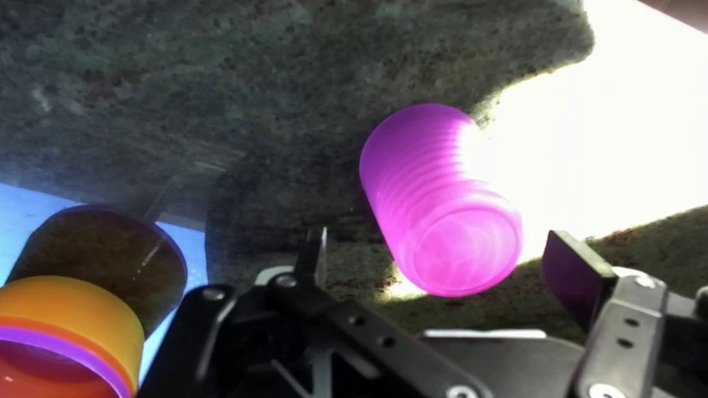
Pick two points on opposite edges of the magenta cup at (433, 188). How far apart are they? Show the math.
True span ≈ 10.2 cm
Opposite edges: (396, 112), (483, 291)
Apparent span = √((483 − 396)² + (291 − 112)²) = 199 px
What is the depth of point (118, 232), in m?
0.251
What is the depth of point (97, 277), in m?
0.267
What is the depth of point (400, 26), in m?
0.202
